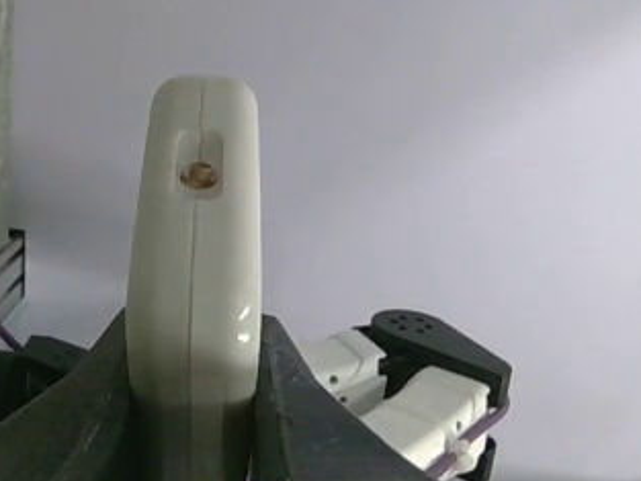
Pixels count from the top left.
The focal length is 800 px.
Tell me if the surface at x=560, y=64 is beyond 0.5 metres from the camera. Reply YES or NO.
YES
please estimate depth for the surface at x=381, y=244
approx. 0.862 metres
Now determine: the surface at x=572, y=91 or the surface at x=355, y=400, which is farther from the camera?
the surface at x=572, y=91
